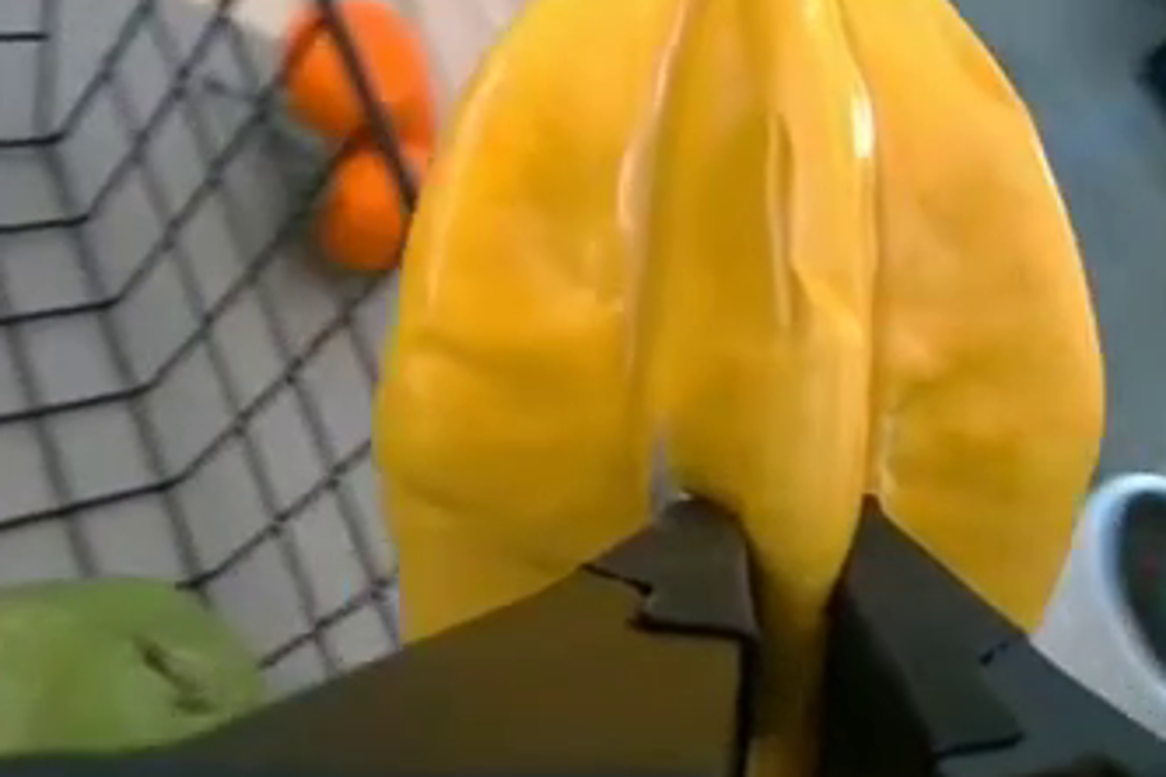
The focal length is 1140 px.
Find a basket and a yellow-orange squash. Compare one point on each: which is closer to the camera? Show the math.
Basket: pixel (12, 372), depth ≈ 31.1 cm
Yellow-orange squash: pixel (744, 295), depth ≈ 9.4 cm
Compare the depths: 9.4 < 31.1
Closer: yellow-orange squash
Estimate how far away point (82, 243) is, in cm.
33.8
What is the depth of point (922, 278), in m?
0.10
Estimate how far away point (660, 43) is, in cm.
10.3
